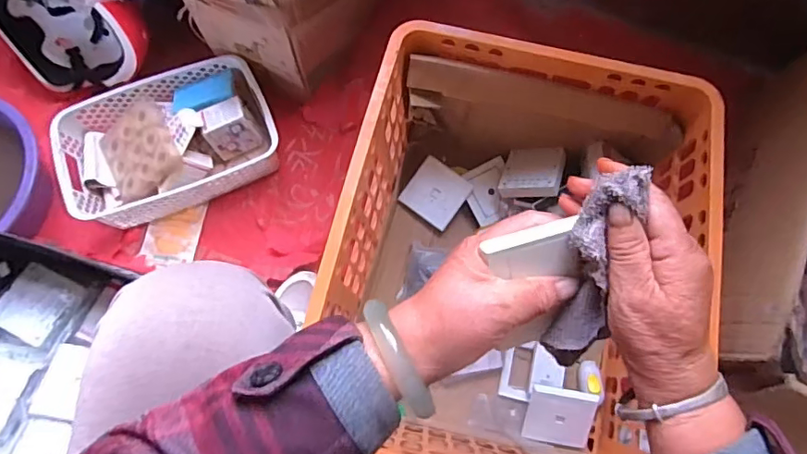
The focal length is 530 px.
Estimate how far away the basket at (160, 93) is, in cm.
82.0
